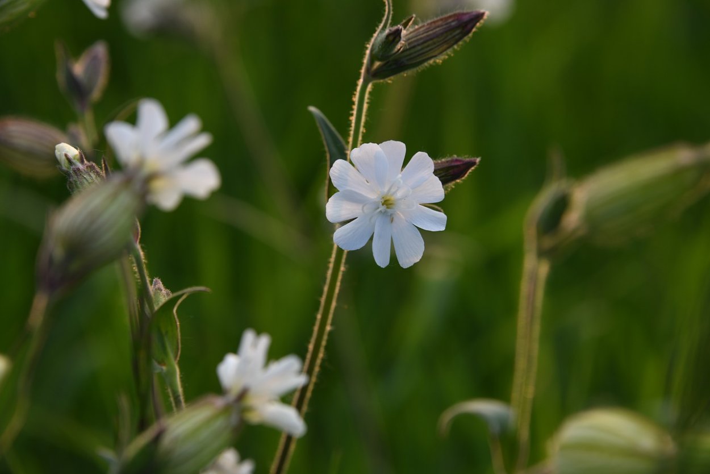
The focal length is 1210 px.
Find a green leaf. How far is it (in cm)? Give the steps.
Location: (330, 145)
Opposite edges: (322, 112), (327, 199)
Size in the image = sqrt((327 - 322)^2 + (199 - 112)^2) = 87 px
Real size: about 1.6 cm
Depth = focal length * real size / size in the image = 1210 * 1.6 / 87 = 22.3 cm
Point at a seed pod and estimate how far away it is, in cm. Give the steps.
Location: (419, 42)
Opposite edges: (368, 65), (484, 14)
Size in the image = sqrt((484 - 368)^2 + (65 - 14)^2) = 127 px
Real size: about 2.4 cm
Depth = focal length * real size / size in the image = 1210 * 2.4 / 127 = 22.9 cm
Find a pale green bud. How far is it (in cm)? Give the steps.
Location: (87, 232)
Opposite edges: (39, 286), (133, 183)
Size in the image = sqrt((133 - 39)^2 + (286 - 183)^2) = 139 px
Real size: about 2.2 cm
Depth = focal length * real size / size in the image = 1210 * 2.2 / 139 = 19.2 cm
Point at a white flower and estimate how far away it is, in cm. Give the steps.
Location: (385, 202)
Opposite edges: (365, 144), (408, 266)
Size in the image = sqrt((408 - 365)^2 + (266 - 144)^2) = 129 px
Real size: about 2.3 cm
Depth = focal length * real size / size in the image = 1210 * 2.3 / 129 = 21.6 cm
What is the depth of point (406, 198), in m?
0.22
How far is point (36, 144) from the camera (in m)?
0.25
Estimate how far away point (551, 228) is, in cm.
28.8
